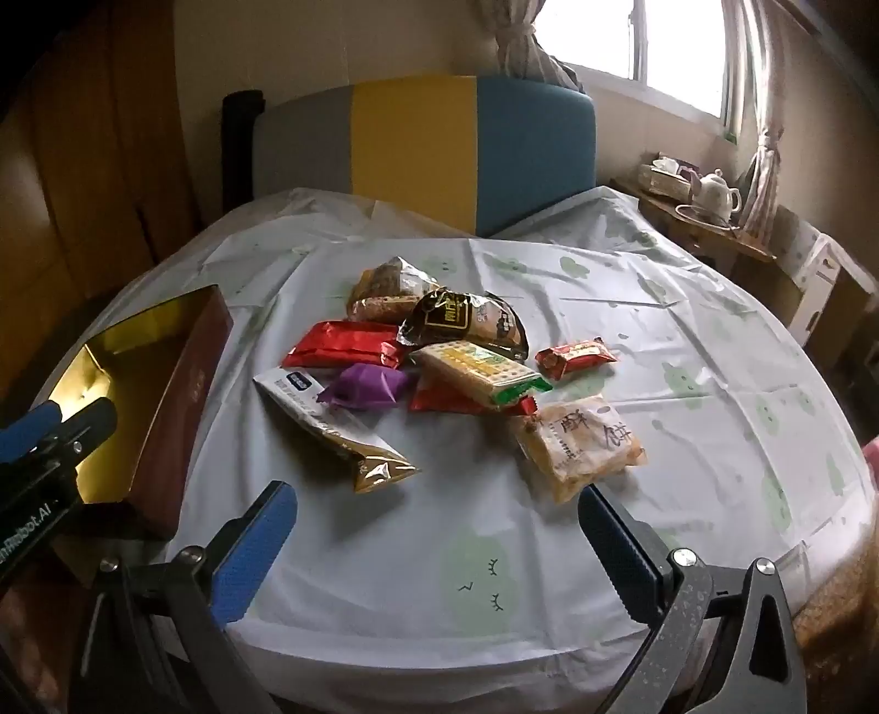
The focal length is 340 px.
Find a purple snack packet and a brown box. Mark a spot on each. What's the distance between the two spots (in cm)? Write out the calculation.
Purple snack packet: pixel (364, 385), depth ≈ 22.9 cm
Brown box: pixel (154, 363), depth ≈ 30.1 cm
Difference across the image ≈ 29.2 cm
Depth difference = 30.1 - 22.9 = 7.2 cm
Total distance = sqrt(difference across the image^2 + depth difference^2) = sqrt(29.2^2 + 7.2^2) = 30.1 cm
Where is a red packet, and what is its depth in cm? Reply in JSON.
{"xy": [337, 343], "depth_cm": 28.9}
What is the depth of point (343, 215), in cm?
80.8
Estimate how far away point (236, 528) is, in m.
0.073
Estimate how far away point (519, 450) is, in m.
0.230
